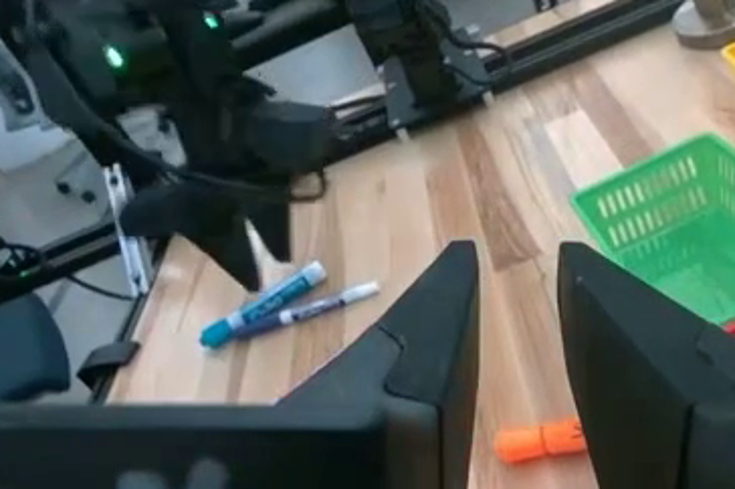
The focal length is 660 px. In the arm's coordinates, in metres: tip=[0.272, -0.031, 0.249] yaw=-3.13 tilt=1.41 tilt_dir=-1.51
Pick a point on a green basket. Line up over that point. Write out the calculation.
Green basket: pixel (691, 217)
Where the gripper would land: below the picture
Gap right in the picture ≈ 0.084 m
Gap up in the picture ≈ 0.301 m
Picture right, in the arm's axes = (cos(yaw), sin(yaw)) = (cos(-3.13), sin(-3.13)) = (-1.000, -0.012)
Picture up, in the arm's axes = (-sin(yaw), cos(yaw)) = (0.012, -1.000)
Move = gap right * picture right + gap up * picture up = 0.084 * (-1.000, -0.012) + 0.301 * (0.012, -1.000) = (-0.080, -0.302) m
Goal = tip + move = (0.272, -0.031) + (-0.080, -0.302) = (0.192, -0.333) m
Distance to move = sqrt((-0.080)^2 + (-0.302)^2) = 0.312 m
Lined up before moving (within 0.02 m)? 0.312 >= 0.02, so no
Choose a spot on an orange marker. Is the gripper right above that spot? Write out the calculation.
Orange marker: pixel (554, 439)
Where the gripper would land: below the picture
Gap right in the picture ≈ -0.039 m
Gap up in the picture ≈ 0.149 m
Picture right, in the arm's axes = (cos(yaw), sin(yaw)) = (cos(-3.13), sin(-3.13)) = (-1.000, -0.012)
Picture up, in the arm's axes = (-sin(yaw), cos(yaw)) = (0.012, -1.000)
Move = gap right * picture right + gap up * picture up = -0.039 * (-1.000, -0.012) + 0.149 * (0.012, -1.000) = (0.041, -0.149) m
Goal = tip + move = (0.272, -0.031) + (0.041, -0.149) = (0.313, -0.180) m
Distance to move = sqrt(0.041^2 + (-0.149)^2) = 0.155 m
Lined up (within 0.02 m)? 0.155 >= 0.02, so no
